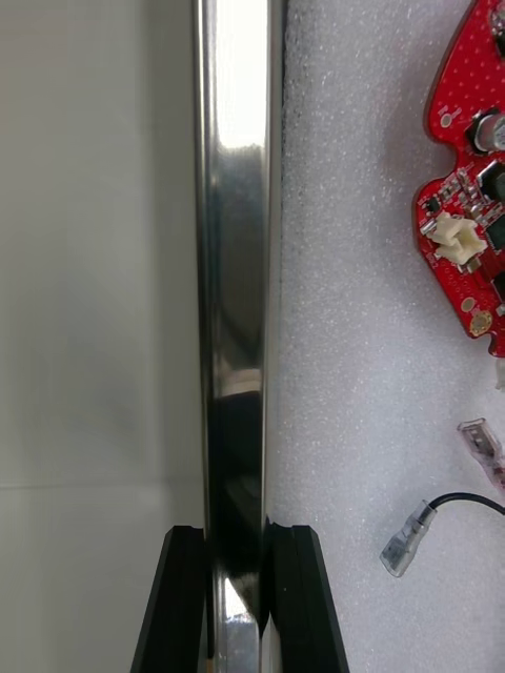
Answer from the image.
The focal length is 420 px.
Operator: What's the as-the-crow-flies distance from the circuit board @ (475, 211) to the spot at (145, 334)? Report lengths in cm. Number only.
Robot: 8.0
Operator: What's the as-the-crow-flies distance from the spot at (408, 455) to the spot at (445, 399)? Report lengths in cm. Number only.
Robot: 1.9
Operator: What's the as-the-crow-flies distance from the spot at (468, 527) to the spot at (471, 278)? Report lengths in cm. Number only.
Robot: 8.2
